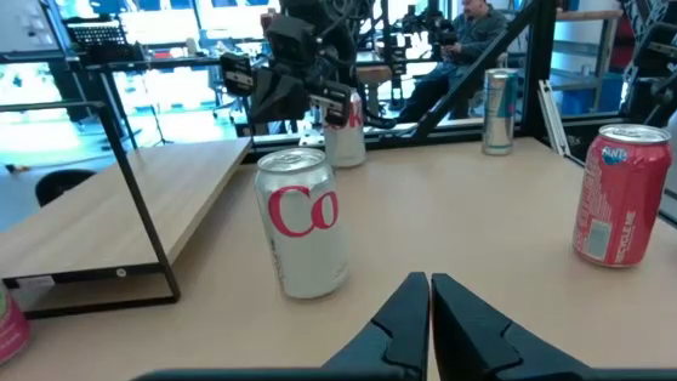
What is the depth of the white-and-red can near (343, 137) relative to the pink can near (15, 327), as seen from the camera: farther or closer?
farther
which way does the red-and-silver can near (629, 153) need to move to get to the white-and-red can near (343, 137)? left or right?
left
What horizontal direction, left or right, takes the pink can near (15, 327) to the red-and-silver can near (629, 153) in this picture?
right
